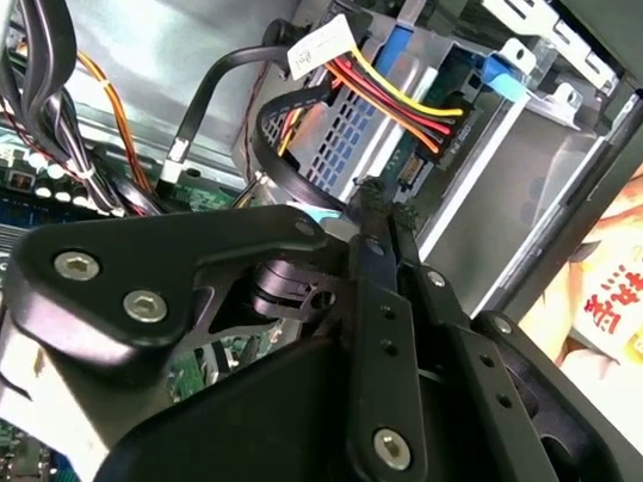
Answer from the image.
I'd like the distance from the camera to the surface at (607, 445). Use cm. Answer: 8.3cm.
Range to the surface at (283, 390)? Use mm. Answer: 74mm.
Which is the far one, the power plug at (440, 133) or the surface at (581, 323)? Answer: The surface at (581, 323).
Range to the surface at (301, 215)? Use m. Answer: 0.117m.
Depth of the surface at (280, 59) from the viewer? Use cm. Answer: 24.2cm.
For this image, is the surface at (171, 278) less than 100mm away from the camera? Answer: Yes.
